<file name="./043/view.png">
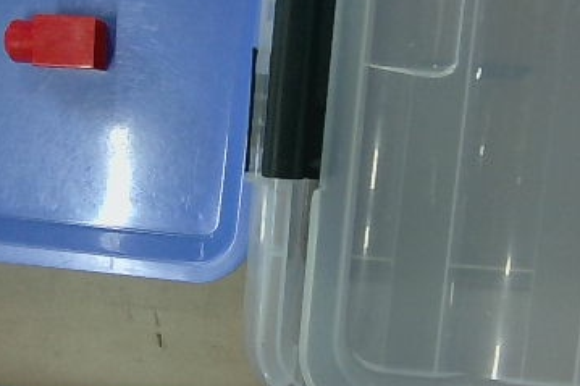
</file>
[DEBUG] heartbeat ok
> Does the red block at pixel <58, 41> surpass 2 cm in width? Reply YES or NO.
YES
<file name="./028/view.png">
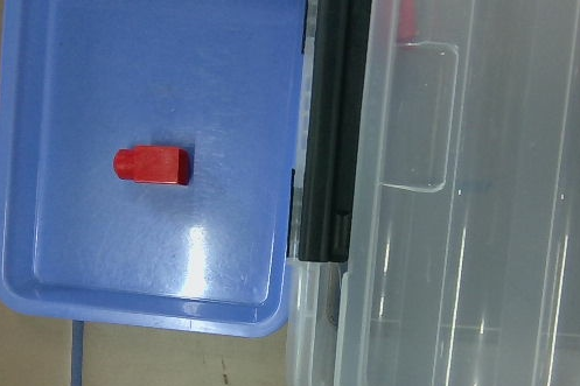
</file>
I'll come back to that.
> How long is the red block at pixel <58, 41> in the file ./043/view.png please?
6.3 cm
